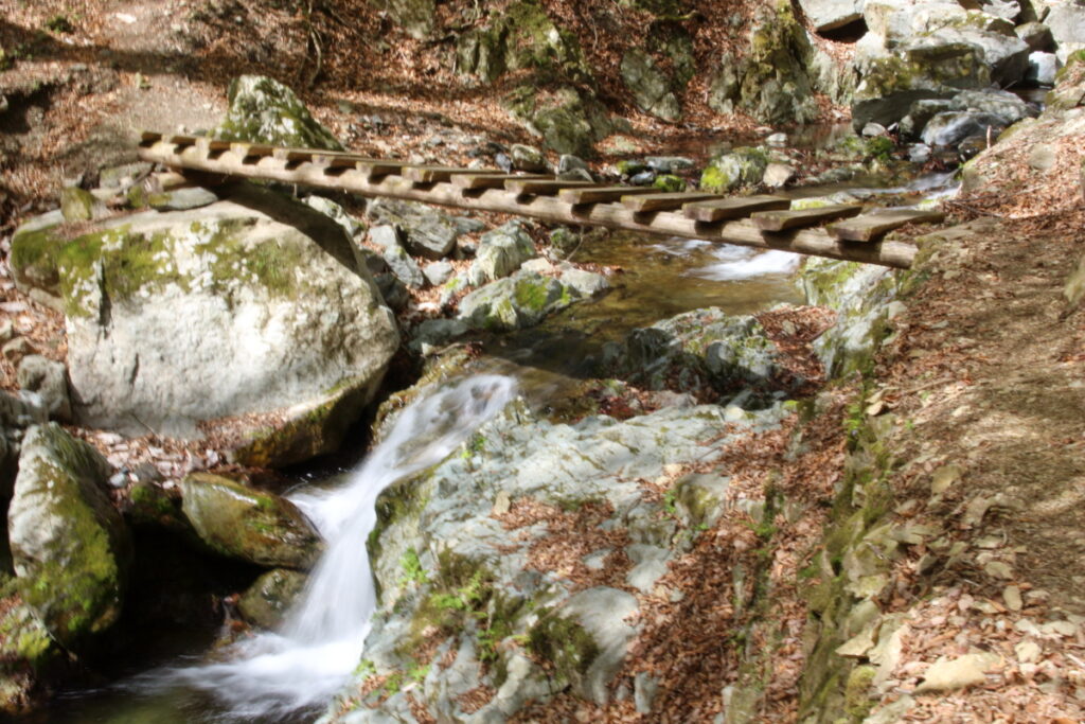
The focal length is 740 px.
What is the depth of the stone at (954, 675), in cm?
201.6
